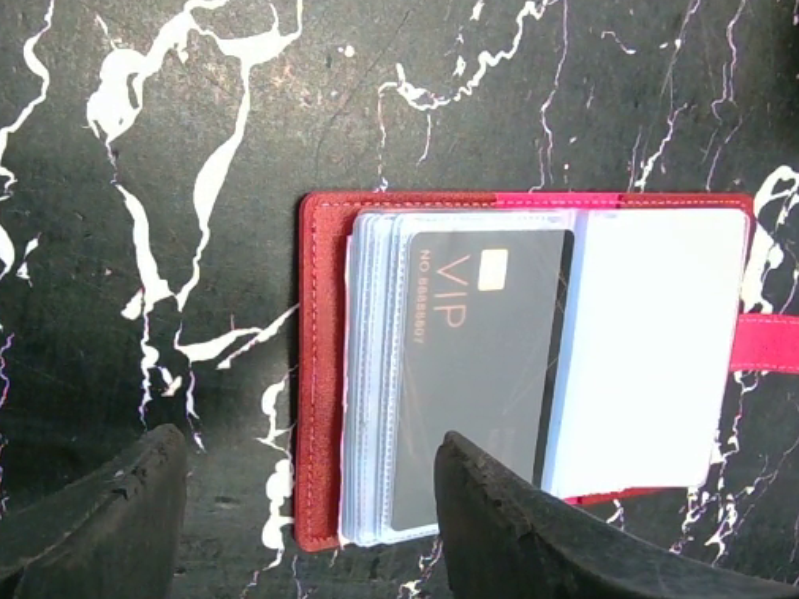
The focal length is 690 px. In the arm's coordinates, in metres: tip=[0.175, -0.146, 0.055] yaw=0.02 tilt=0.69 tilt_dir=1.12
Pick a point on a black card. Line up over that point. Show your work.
Black card: pixel (486, 288)
Where the gripper would land: (255, 388)
Error right in the picture: about 0.061 m
Error up in the picture: about 0.027 m
Picture right, in the arm's axes = (cos(yaw), sin(yaw)) = (cos(0.02), sin(0.02)) = (1.000, 0.020)
Picture up, in the arm's axes = (-sin(yaw), cos(yaw)) = (-0.020, 1.000)
Move = error right * picture right + error up * picture up = 0.061 * (1.000, 0.020) + 0.027 * (-0.020, 1.000) = (0.060, 0.028) m
Target = tip + move = (0.175, -0.146) + (0.060, 0.028) = (0.235, -0.118) m
Length of the move = sqrt(0.060^2 + 0.028^2) = 0.066 m
Already lined up (within 0.02 m)? 0.066 >= 0.02, so no
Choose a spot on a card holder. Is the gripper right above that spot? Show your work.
Card holder: pixel (785, 343)
Where the gripper would land: (255, 388)
Error right in the picture: about 0.189 m
Error up in the picture: about 0.000 m
Picture right, in the arm's axes = (cos(yaw), sin(yaw)) = (cos(0.02), sin(0.02)) = (1.000, 0.020)
Picture up, in the arm's axes = (-sin(yaw), cos(yaw)) = (-0.020, 1.000)
Move = error right * picture right + error up * picture up = 0.189 * (1.000, 0.020) + 0.000 * (-0.020, 1.000) = (0.189, 0.004) m
Target = tip + move = (0.175, -0.146) + (0.189, 0.004) = (0.364, -0.142) m
Length of the move = sqrt(0.189^2 + 0.004^2) = 0.189 m
Lined up (within 0.02 m)? 0.189 >= 0.02, so no
